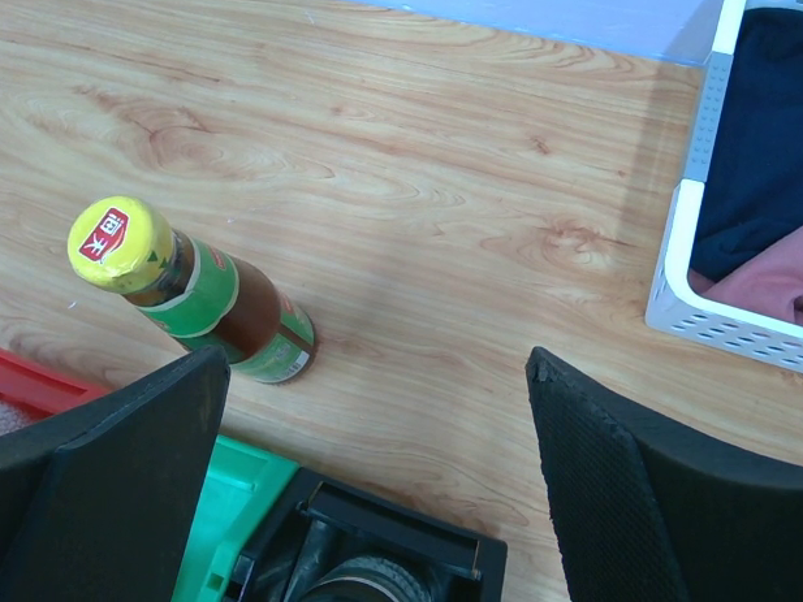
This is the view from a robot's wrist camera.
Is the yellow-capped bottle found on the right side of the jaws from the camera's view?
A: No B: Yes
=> A
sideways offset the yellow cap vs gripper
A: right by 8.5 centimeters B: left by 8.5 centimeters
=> B
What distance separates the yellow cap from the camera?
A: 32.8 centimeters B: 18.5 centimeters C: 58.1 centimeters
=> B
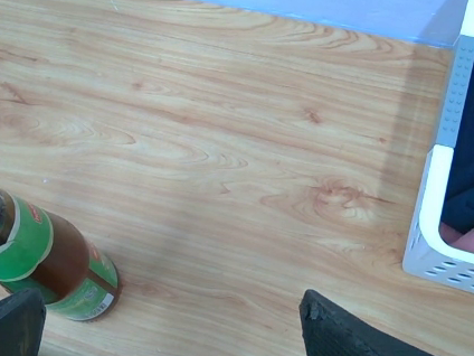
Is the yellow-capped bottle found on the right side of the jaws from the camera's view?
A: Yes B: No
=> B
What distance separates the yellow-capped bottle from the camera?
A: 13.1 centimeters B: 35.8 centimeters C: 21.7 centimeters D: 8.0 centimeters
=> C
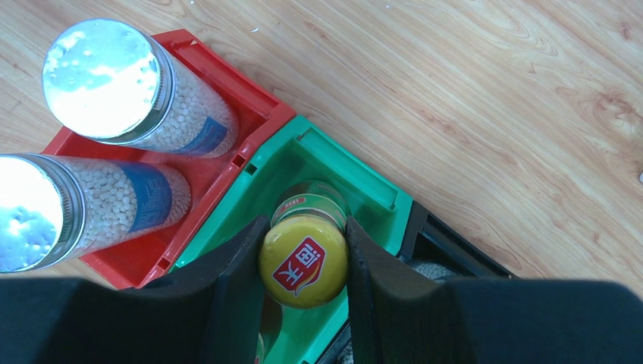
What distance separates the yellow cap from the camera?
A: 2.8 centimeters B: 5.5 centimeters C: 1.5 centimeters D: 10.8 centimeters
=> D
